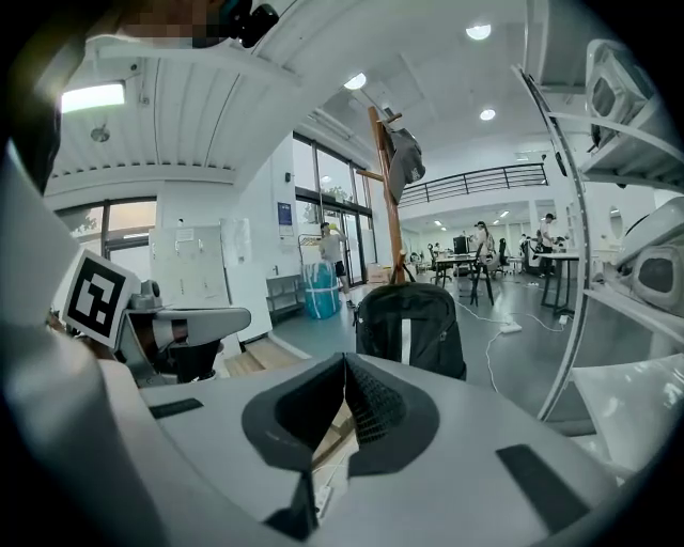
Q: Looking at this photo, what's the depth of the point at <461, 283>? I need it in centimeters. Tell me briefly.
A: Looks like 303 centimetres.
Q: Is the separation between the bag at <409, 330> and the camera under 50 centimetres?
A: yep
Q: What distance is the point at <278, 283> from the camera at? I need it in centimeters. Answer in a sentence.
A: I'd say 272 centimetres.
